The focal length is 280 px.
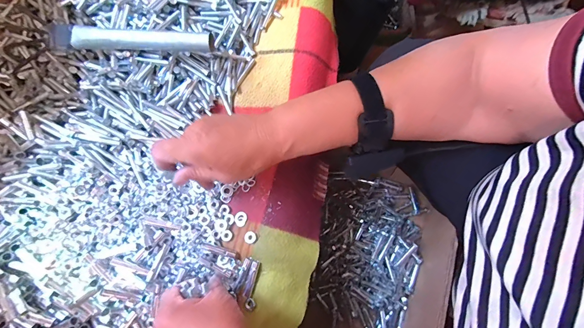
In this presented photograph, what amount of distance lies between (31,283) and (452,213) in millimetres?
549

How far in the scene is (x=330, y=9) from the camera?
480mm

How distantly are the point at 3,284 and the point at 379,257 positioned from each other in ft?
1.747

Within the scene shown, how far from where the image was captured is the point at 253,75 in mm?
425

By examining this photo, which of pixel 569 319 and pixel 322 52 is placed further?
pixel 322 52

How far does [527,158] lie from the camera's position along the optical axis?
0.241 metres

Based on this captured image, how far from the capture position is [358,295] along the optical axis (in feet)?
1.704

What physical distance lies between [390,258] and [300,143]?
35.2 centimetres

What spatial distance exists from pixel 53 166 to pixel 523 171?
0.506m

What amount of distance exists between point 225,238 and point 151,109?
205 millimetres

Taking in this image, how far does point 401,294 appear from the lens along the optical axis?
51.8 centimetres

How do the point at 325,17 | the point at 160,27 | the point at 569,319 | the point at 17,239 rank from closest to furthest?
the point at 569,319
the point at 17,239
the point at 160,27
the point at 325,17

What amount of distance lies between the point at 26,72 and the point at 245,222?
409 mm

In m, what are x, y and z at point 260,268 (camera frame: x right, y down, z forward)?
(-0.039, 0.130, 0.350)

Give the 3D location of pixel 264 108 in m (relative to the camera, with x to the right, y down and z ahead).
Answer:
(-0.040, -0.080, 0.404)

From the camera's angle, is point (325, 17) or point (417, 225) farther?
point (417, 225)

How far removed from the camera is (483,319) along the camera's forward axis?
10.01 inches

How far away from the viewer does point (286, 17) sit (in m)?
0.450

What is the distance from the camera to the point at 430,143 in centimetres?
32.8

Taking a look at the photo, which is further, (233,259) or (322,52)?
(322,52)

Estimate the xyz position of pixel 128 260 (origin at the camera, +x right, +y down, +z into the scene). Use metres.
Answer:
(-0.193, 0.114, 0.332)

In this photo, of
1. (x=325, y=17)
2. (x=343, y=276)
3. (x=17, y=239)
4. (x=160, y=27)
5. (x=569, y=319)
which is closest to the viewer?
(x=569, y=319)

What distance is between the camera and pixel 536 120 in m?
0.247
